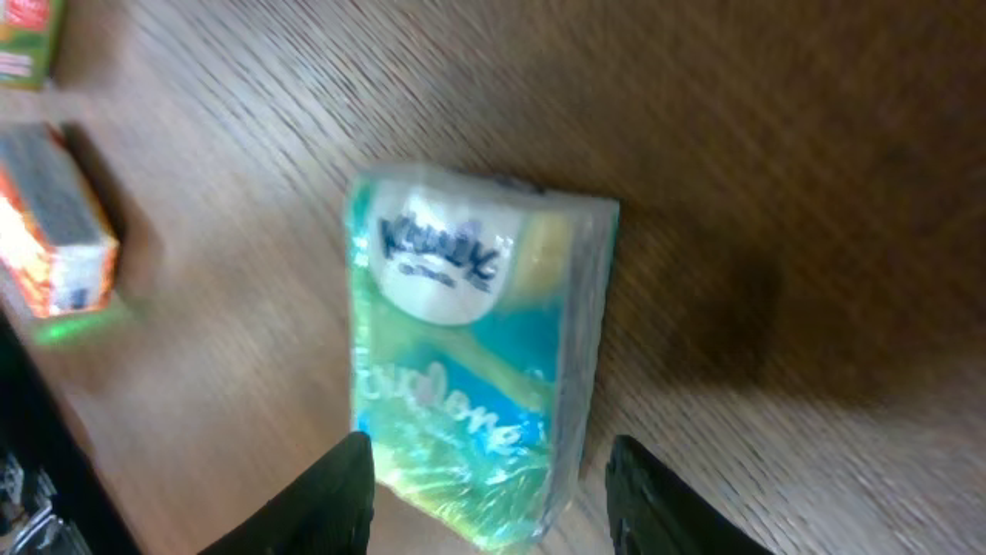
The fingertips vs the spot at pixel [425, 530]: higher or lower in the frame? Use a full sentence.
The fingertips are higher in the frame.

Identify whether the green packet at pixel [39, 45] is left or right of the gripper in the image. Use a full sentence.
Relative to the end effector, the green packet at pixel [39, 45] falls on the left.

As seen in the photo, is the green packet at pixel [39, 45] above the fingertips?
Yes.

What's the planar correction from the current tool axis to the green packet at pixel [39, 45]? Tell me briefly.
You'd move 18.7 cm left and 7.3 cm up.

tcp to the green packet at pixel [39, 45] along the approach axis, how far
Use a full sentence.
In the gripper's forward direction, the gap from the tips to the green packet at pixel [39, 45] measures 15.3 cm.

